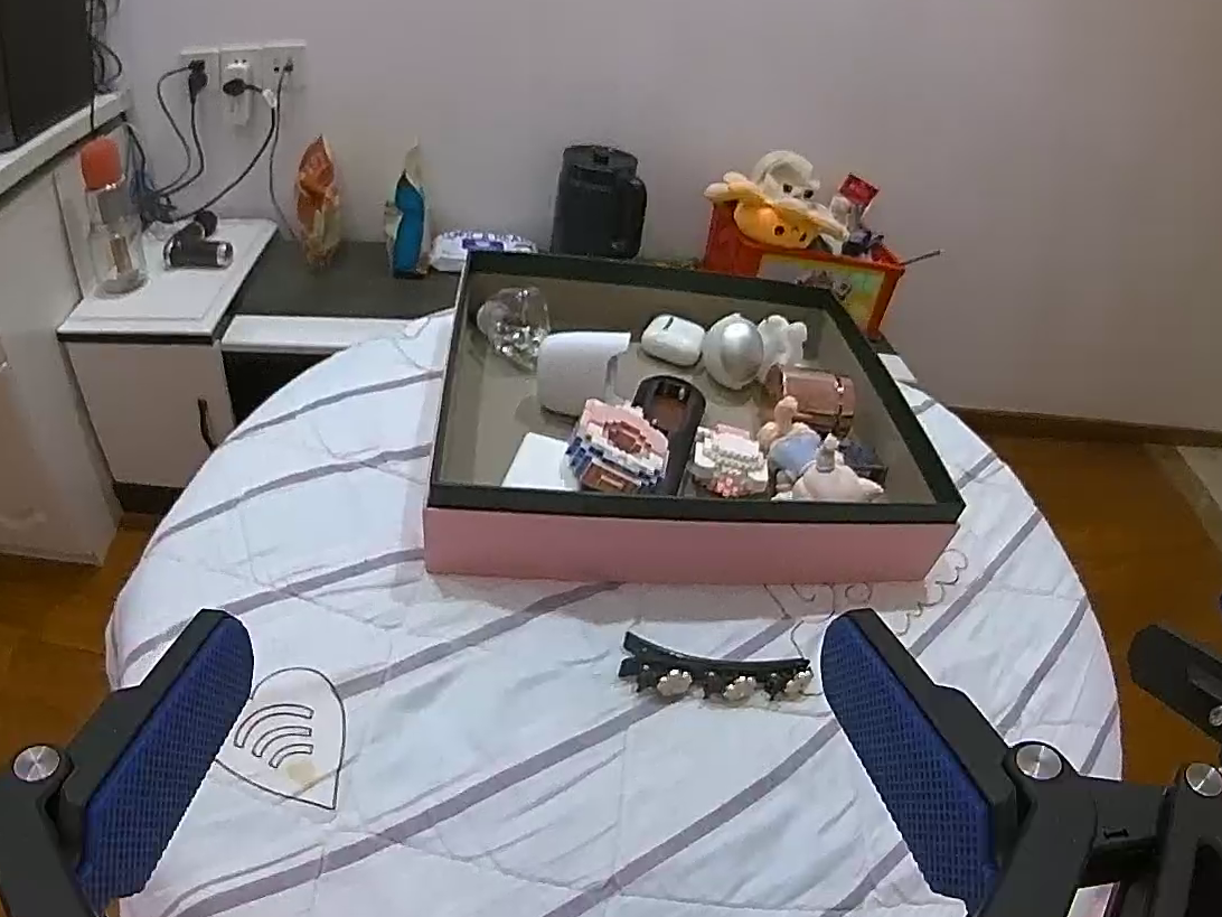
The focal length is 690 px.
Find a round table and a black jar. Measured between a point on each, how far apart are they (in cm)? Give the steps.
Round table: at (547, 801), depth ≈ 24.2 cm
Black jar: at (597, 202), depth ≈ 110.5 cm
Difference across the image ≈ 51.7 cm
Depth difference = 110.5 - 24.2 = 86.3 cm
Distance = √(difference across the image² + depth difference²) = √(51.7² + 86.3²) = 100.6 cm
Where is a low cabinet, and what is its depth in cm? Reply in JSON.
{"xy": [178, 319], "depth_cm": 96.5}
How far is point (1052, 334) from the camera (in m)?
1.474
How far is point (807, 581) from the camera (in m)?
0.338
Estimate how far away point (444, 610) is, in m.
0.310
